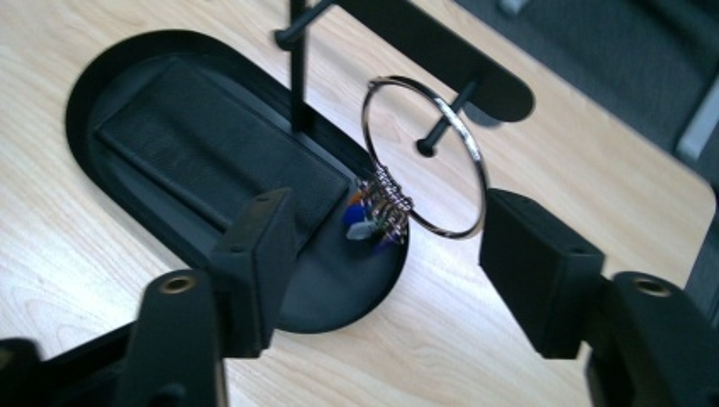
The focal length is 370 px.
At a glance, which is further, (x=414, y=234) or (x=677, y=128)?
(x=677, y=128)

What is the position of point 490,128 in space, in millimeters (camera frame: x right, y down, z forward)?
(130, -74, 364)

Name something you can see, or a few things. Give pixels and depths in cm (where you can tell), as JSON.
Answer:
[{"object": "metal ring", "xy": [424, 156]}, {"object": "small charms", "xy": [379, 217]}, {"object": "end peg", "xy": [445, 128], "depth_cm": 14.5}]

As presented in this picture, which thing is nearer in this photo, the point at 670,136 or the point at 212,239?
the point at 212,239

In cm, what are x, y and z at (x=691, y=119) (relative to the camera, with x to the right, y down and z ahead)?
(109.3, -27.6, 120.5)

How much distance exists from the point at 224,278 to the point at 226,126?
280 mm

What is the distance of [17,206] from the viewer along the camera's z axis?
28.2cm

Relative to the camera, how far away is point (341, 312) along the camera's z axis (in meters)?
0.294

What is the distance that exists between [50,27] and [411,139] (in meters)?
0.336

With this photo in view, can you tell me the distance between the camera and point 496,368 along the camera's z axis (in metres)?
0.301

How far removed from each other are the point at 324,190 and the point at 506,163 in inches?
6.98

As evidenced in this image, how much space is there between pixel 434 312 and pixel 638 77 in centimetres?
136.0

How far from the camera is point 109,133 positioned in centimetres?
29.5

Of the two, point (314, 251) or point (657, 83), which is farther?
point (657, 83)

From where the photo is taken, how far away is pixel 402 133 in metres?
0.348

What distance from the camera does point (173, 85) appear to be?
32.6cm

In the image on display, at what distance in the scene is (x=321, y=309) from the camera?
292 millimetres

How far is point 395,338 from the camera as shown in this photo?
0.296m
